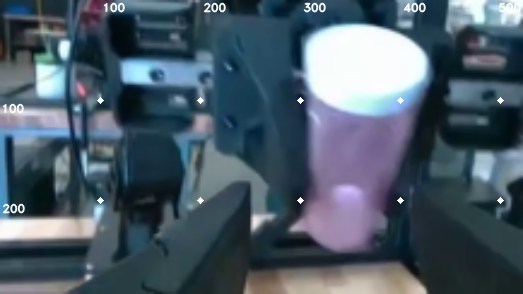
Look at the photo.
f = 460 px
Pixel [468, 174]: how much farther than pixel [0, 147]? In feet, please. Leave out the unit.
2.7
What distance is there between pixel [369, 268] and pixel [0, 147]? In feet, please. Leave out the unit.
4.3
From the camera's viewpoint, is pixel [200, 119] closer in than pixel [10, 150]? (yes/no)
Yes.
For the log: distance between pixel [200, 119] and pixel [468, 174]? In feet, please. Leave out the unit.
7.9
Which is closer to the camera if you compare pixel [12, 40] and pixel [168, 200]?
pixel [168, 200]
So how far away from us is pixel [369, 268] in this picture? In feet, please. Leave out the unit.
2.1
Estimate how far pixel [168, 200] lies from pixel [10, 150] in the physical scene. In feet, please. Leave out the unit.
3.9
